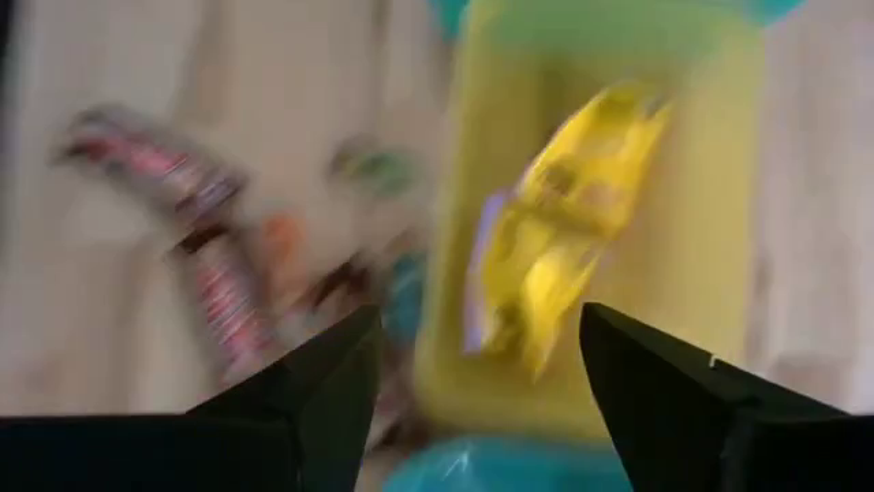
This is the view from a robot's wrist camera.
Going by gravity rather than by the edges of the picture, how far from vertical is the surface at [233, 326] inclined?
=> 88 deg
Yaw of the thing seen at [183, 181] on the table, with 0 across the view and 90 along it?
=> 28 deg
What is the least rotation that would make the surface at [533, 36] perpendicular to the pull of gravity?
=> 73 deg
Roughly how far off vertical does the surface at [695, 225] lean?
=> 82 deg
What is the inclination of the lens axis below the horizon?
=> 84 deg
